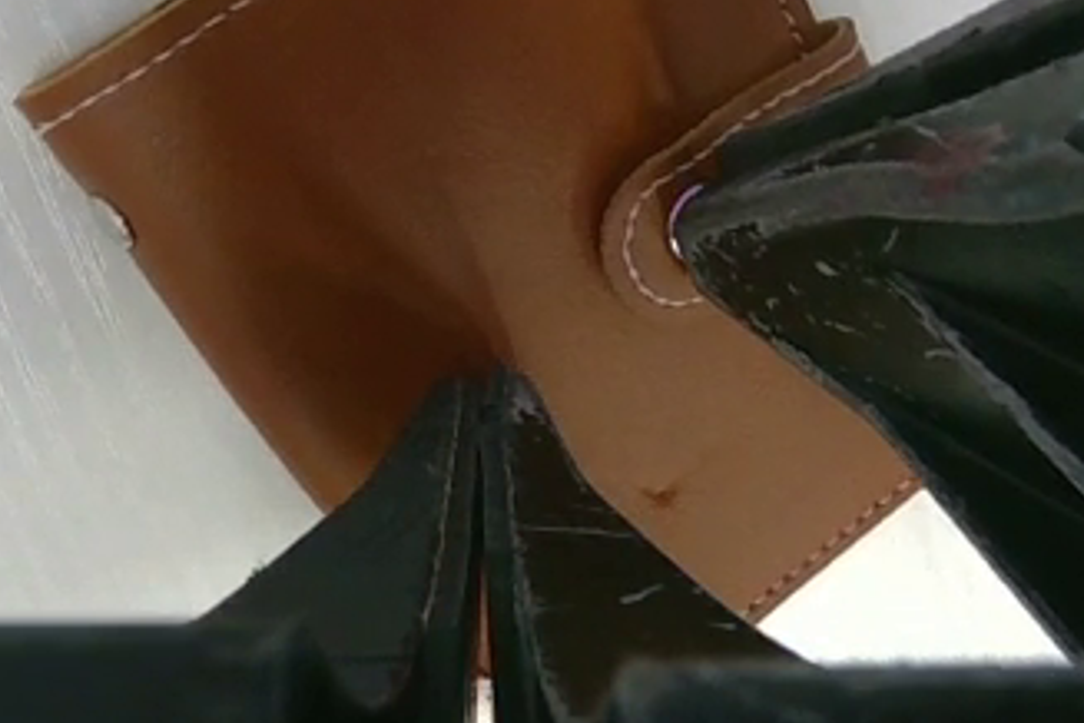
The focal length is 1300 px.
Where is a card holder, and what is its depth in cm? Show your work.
Pixel: (392, 74)
Edges: (266, 438), (856, 43)
Size in the image = √((856 - 266)² + (438 - 43)²) = 710 px
Actual size ≈ 8.7 cm
Distance = focal length · actual size / size in the image = 1300 · 8.7 / 710 = 15.9 cm
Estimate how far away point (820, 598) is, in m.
0.188
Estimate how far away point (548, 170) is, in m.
0.152
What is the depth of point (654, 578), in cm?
8.8
